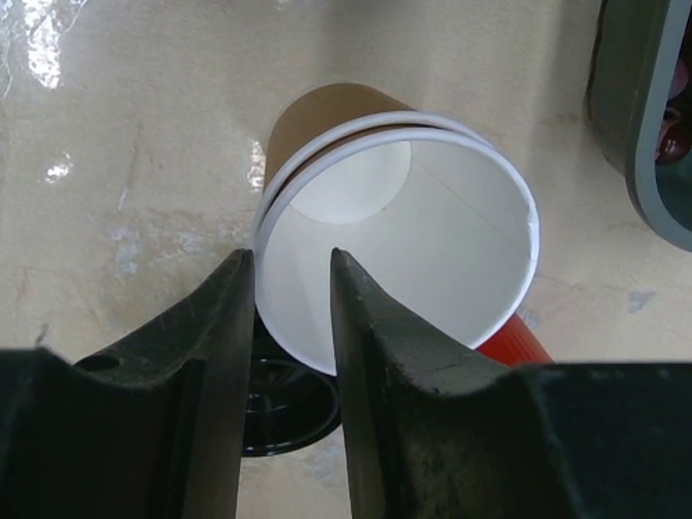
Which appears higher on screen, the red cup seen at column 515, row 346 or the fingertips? The fingertips
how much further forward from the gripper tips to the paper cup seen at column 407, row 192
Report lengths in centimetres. 8.2 cm
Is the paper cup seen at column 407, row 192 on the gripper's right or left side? Right
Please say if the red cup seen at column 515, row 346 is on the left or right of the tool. Right
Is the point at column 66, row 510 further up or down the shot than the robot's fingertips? Down
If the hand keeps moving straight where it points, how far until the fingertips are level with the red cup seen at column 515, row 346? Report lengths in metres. 0.023 m
